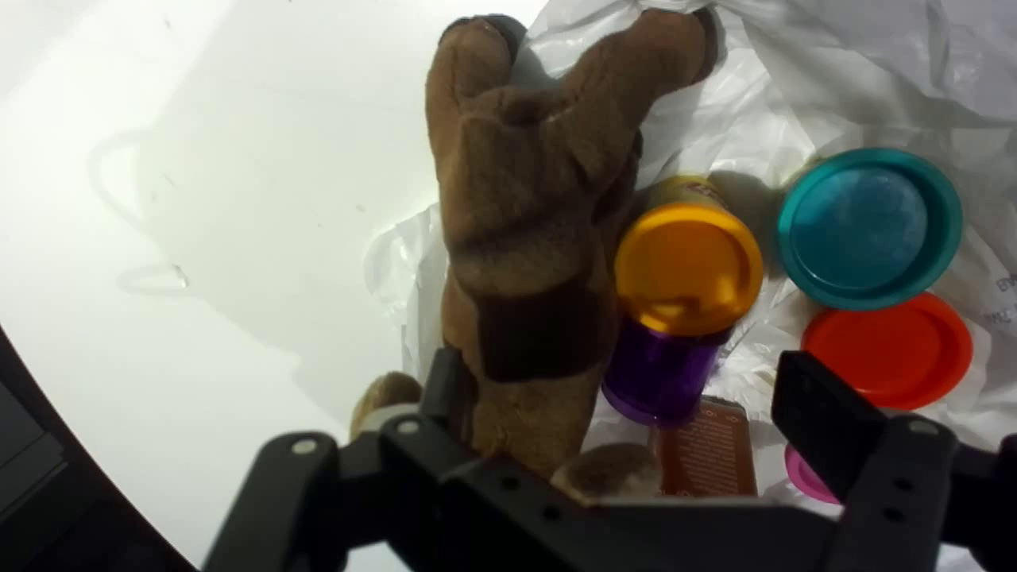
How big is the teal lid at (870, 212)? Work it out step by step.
Real size ≈ 5.0 cm
Edges: (870, 148), (870, 309)
Size in the image = 309 − 148 = 161 px
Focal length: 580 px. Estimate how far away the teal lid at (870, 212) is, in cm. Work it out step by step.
Depth = focal length × real size ÷ size in the image = 580 × 5.0 ÷ 161 = 18.0 cm
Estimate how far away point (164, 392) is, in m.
0.414
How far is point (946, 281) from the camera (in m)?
0.221
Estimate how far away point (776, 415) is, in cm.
15.9
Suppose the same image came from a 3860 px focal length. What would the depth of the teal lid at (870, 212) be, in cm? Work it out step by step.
Depth = focal length × real size ÷ size in the image = 3860 × 5.0 ÷ 161 = 119.9 cm
